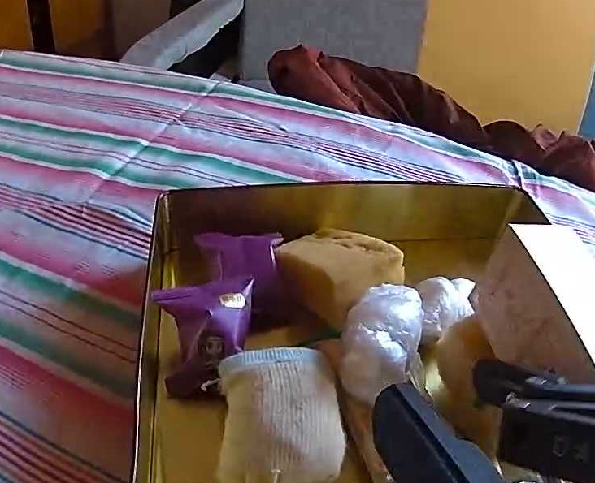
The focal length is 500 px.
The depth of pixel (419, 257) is 36.5 cm.
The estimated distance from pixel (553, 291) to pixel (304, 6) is 90.7 cm.
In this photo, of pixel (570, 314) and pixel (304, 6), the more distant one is pixel (304, 6).
